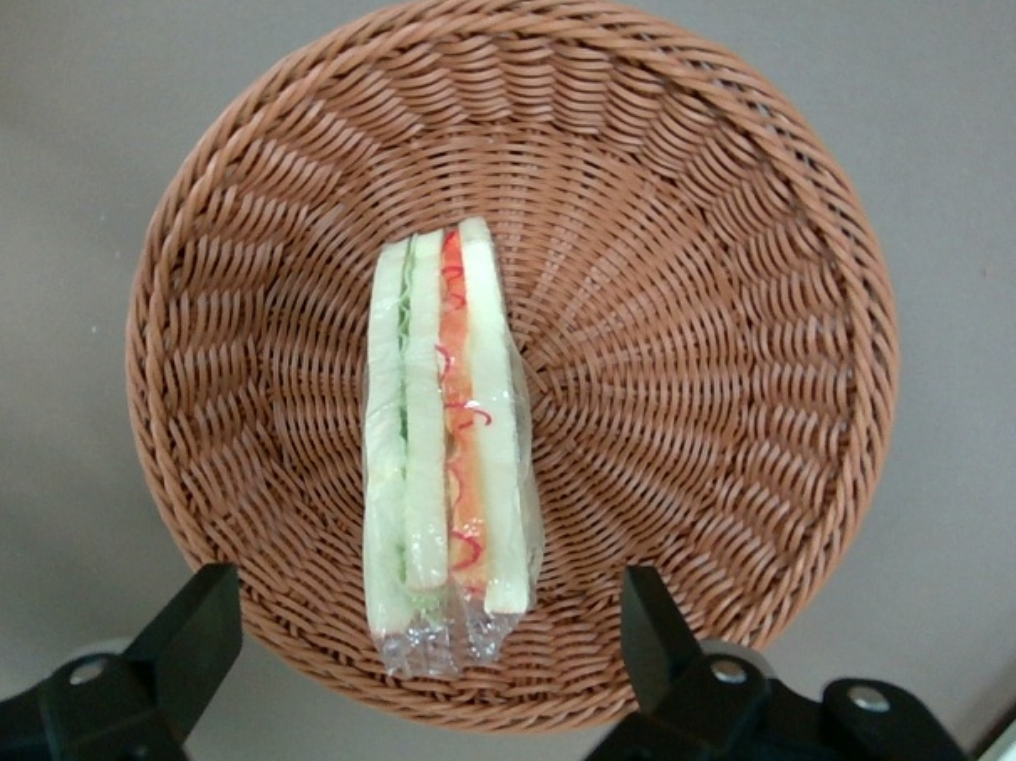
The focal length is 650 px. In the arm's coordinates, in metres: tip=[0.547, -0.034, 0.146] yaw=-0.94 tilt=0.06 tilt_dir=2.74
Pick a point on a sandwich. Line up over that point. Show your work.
Sandwich: at (446, 443)
Where the gripper would land: (448, 522)
Gap right in the picture ≈ -0.002 m
Gap up in the picture ≈ 0.018 m
Picture right, in the arm's axes = (cos(yaw), sin(yaw)) = (cos(-0.94), sin(-0.94)) = (0.590, -0.808)
Picture up, in the arm's axes = (-sin(yaw), cos(yaw)) = (0.808, 0.590)
Move = gap right * picture right + gap up * picture up = -0.002 * (0.590, -0.808) + 0.018 * (0.808, 0.590) = (0.013, 0.012) m
Goal = tip + move = (0.547, -0.034) + (0.013, 0.012) = (0.560, -0.022) m
Length of the move = sqrt(0.013^2 + 0.012^2) = 0.018 m
Lined up before moving (within 0.02 m)? 0.018 < 0.02, so yes
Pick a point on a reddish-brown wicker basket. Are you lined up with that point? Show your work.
Reddish-brown wicker basket: at (748, 260)
Where the gripper would land: (448, 522)
Gap right in the picture ≈ 0.116 m
Gap up in the picture ≈ 0.072 m
Picture right, in the arm's axes = (cos(yaw), sin(yaw)) = (cos(-0.94), sin(-0.94)) = (0.590, -0.808)
Picture up, in the arm's axes = (-sin(yaw), cos(yaw)) = (0.808, 0.590)
Move = gap right * picture right + gap up * picture up = 0.116 * (0.590, -0.808) + 0.072 * (0.808, 0.590) = (0.127, -0.051) m
Goal = tip + move = (0.547, -0.034) + (0.127, -0.051) = (0.674, -0.085) m
Length of the move = sqrt(0.127^2 + (-0.051)^2) = 0.137 m
Lined up (within 0.02 m)? 0.137 >= 0.02, so no
